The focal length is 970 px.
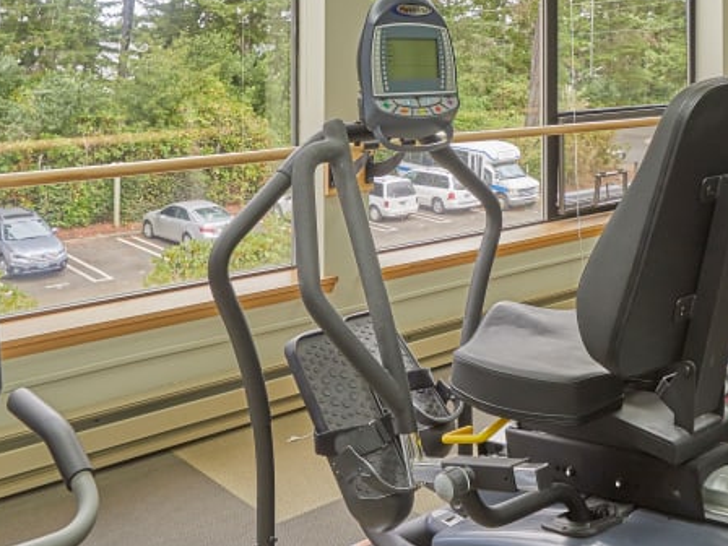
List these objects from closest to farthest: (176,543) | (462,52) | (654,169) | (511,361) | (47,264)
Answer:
1. (654,169)
2. (511,361)
3. (176,543)
4. (47,264)
5. (462,52)

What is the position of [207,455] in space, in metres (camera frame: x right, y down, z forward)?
(-0.51, 0.59, 3.16)

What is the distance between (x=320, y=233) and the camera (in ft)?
12.0

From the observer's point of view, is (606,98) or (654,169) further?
(606,98)

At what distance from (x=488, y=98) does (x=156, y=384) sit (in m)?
2.12

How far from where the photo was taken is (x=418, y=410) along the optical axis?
231 cm

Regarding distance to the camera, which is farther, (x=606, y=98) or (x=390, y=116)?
(x=606, y=98)

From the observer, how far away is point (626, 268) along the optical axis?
5.21 ft

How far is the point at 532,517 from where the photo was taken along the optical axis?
1843mm

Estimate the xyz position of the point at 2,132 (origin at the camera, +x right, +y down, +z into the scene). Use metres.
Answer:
(-1.10, -0.43, 2.86)

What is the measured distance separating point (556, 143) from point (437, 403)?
2.76m

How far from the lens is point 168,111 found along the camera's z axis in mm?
3280

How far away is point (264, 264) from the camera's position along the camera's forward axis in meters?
3.69

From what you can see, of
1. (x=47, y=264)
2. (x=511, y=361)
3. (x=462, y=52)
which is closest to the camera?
(x=511, y=361)

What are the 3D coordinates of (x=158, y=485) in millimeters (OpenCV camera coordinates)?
(-624, 637, 2937)

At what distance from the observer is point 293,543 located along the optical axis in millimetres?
2612

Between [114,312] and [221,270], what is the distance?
3.76ft

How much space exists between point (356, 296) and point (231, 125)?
808mm

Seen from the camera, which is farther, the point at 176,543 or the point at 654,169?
the point at 176,543

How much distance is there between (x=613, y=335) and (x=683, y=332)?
0.52ft

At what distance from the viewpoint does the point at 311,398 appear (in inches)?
85.7

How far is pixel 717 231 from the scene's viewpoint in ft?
5.35

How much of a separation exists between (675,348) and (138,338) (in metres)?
1.86
